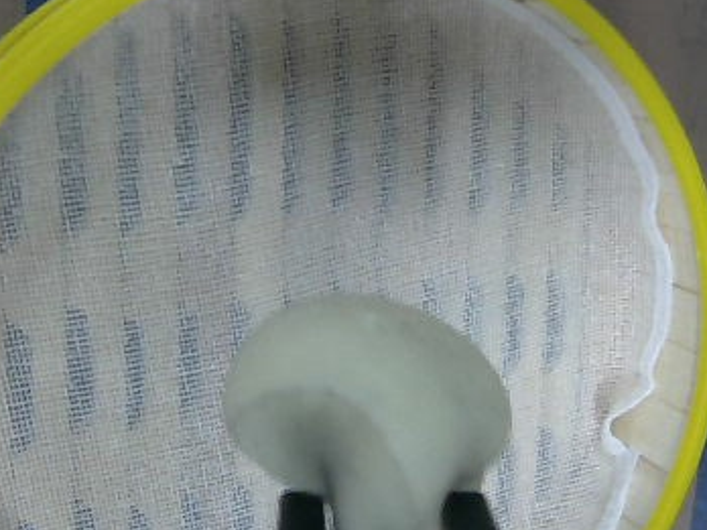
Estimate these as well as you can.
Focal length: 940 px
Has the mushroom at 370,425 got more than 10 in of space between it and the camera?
no
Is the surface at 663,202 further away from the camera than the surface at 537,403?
no
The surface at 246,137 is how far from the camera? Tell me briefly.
The depth of the surface at 246,137 is 9 in.
